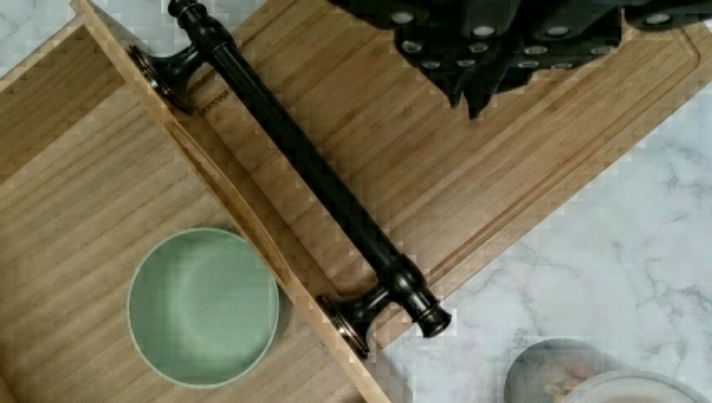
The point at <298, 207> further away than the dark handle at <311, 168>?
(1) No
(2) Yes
(2) Yes
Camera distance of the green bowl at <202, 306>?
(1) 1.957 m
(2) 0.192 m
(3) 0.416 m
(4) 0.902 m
(3) 0.416 m
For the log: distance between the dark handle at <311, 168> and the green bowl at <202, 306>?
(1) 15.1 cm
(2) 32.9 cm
(1) 15.1 cm
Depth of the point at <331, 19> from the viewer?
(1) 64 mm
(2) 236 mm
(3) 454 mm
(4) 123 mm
(3) 454 mm
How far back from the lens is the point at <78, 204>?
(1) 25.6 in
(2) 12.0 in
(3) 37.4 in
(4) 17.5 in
(4) 17.5 in
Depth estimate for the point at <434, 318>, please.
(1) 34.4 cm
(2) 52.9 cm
(1) 34.4 cm
